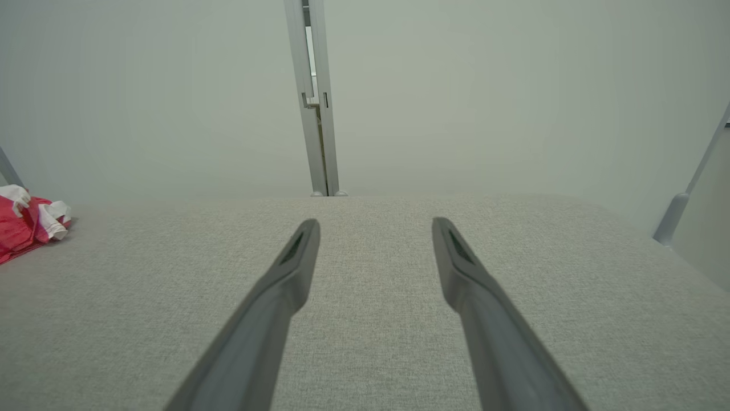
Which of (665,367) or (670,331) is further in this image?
(670,331)

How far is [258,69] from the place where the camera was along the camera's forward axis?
0.659 metres

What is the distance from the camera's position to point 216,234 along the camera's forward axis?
37.3 cm

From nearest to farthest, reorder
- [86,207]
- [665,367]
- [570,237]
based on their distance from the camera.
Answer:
1. [665,367]
2. [570,237]
3. [86,207]

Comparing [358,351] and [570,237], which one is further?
[570,237]

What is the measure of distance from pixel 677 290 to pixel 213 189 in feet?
3.125

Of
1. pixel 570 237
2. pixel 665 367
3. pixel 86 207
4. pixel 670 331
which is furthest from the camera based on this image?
pixel 86 207

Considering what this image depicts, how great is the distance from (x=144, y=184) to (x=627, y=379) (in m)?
1.080

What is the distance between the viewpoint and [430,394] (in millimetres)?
196

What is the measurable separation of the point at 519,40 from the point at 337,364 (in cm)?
71.2

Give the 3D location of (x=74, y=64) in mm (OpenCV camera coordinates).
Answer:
(-738, -360, 672)

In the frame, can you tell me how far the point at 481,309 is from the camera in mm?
71

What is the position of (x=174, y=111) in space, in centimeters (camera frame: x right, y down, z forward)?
(-49.2, -24.5, 71.9)

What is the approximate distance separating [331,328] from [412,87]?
1.914 ft

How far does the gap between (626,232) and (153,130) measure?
1.033 m

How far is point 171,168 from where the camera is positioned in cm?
79.7

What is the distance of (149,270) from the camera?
12.27 inches

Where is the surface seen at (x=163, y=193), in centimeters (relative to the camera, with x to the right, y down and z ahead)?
(-60.6, -3.7, 83.8)

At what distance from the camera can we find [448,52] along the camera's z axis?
2.033 ft

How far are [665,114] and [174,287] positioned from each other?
1043mm

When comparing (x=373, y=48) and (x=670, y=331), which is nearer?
(x=670, y=331)

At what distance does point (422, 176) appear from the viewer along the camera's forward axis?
2.508 feet

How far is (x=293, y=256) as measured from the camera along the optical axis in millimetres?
89
